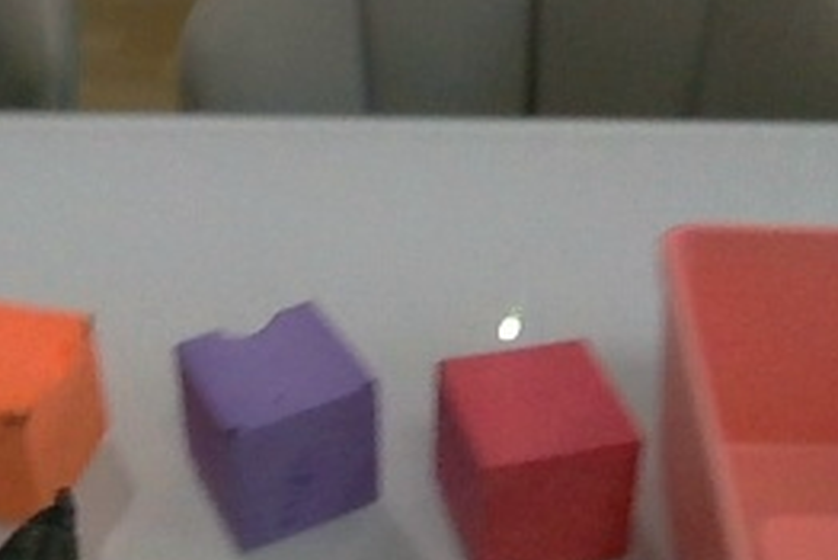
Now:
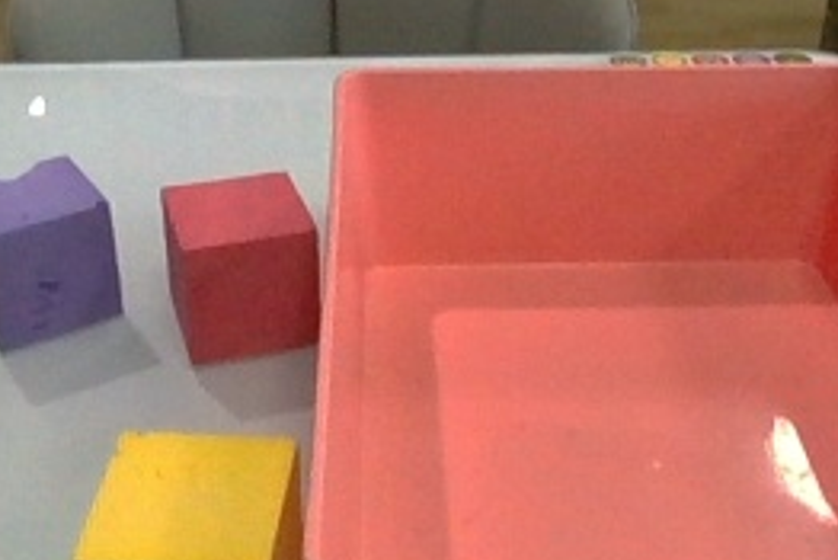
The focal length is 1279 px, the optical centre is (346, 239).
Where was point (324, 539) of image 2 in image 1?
out of view
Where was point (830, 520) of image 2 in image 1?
out of view
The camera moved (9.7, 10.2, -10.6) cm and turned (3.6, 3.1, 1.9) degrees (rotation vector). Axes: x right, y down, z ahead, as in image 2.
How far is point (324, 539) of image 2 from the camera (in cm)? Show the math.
Match in image 1: out of view, so can't triangulate
Depth ≈ 32.4 cm
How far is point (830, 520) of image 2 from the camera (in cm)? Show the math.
Match in image 1: out of view, so can't triangulate
Depth ≈ 47.7 cm
